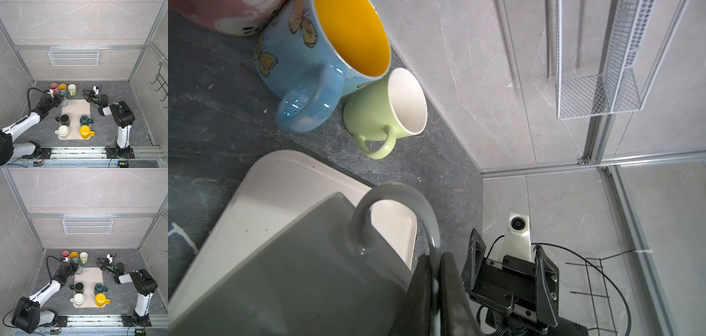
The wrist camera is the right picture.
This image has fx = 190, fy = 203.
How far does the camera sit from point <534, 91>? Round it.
The camera is 50 centimetres from point <534, 91>.
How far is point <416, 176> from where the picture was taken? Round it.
It's 42 centimetres away.
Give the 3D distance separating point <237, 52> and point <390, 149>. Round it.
It comes to 17 centimetres.
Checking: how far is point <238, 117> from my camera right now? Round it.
Roughly 18 centimetres from the viewpoint.
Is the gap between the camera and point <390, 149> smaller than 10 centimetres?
no
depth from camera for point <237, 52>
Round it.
About 19 centimetres.
